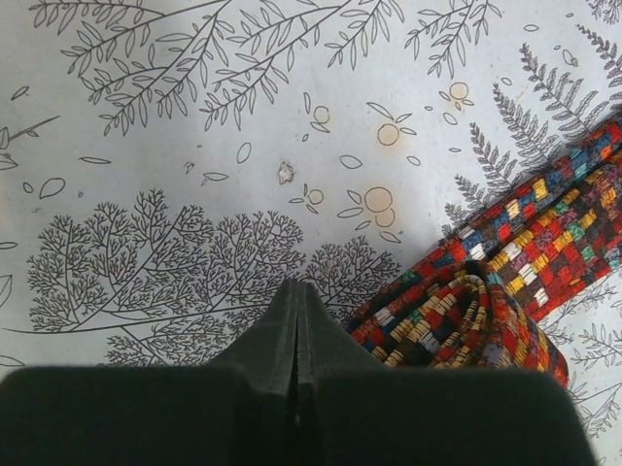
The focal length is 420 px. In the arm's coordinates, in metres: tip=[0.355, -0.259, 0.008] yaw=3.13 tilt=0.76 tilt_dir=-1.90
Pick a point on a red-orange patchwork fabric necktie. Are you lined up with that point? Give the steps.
Red-orange patchwork fabric necktie: pixel (617, 193)
Where the gripper would land, going straight down: (296, 286)
Gap right in the picture ~ 0.139 m
Gap up in the picture ~ 0.034 m
Picture right, in the arm's axes = (cos(yaw), sin(yaw)) = (cos(3.13), sin(3.13)) = (-1.000, 0.012)
Picture up, in the arm's axes = (-sin(yaw), cos(yaw)) = (-0.012, -1.000)
Move = gap right * picture right + gap up * picture up = 0.139 * (-1.000, 0.012) + 0.034 * (-0.012, -1.000) = (-0.139, -0.032) m
New position = tip + move = (0.355, -0.259) + (-0.139, -0.032) = (0.216, -0.291) m
Length of the move = sqrt((-0.139)**2 + (-0.032)**2) = 0.143 m
Lined up (within 0.02 m)? 0.143 >= 0.02, so no
